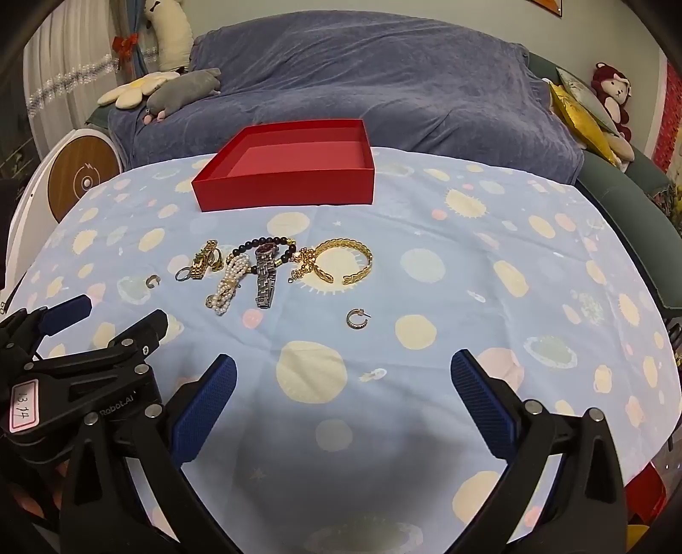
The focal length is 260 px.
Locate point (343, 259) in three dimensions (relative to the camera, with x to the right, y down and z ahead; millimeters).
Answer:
(2, -17, 260)

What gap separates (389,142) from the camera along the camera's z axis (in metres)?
0.812

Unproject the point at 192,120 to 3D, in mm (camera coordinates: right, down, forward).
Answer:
(-618, -646, 813)

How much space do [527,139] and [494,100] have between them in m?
0.311

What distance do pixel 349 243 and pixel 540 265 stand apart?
23.8 centimetres

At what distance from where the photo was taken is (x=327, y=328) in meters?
0.207

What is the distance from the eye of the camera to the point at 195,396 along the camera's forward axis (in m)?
0.073

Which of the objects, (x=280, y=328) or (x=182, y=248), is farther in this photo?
(x=182, y=248)

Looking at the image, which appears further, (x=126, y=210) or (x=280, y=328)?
(x=126, y=210)

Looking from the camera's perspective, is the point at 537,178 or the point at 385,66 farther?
the point at 385,66

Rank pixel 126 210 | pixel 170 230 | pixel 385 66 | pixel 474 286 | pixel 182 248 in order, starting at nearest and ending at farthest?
pixel 474 286, pixel 182 248, pixel 170 230, pixel 126 210, pixel 385 66

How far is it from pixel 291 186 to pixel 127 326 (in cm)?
24.4

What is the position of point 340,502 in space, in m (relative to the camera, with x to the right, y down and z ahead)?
(-0.001, 0.142, 0.119)

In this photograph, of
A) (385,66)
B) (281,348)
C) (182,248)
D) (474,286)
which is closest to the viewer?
(281,348)

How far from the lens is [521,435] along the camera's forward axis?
0.054 m

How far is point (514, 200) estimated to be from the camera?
351mm

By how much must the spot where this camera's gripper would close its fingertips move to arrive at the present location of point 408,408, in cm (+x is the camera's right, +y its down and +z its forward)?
(4.6, 5.5, 3.4)

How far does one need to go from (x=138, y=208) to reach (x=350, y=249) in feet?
1.248

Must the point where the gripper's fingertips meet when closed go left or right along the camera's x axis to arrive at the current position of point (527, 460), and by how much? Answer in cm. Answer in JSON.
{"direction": "right", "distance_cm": 4.6}

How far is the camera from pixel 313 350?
7.65 inches

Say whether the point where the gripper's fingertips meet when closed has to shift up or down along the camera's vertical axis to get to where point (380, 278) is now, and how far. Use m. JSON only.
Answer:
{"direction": "up", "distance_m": 0.035}

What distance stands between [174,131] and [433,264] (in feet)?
3.797

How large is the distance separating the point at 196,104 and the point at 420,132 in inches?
40.07

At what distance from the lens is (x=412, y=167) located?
1.307 ft

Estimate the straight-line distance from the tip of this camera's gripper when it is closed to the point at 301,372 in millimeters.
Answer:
69

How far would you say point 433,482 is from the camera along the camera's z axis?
0.125 meters

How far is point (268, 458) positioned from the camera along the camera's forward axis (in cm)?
13.8
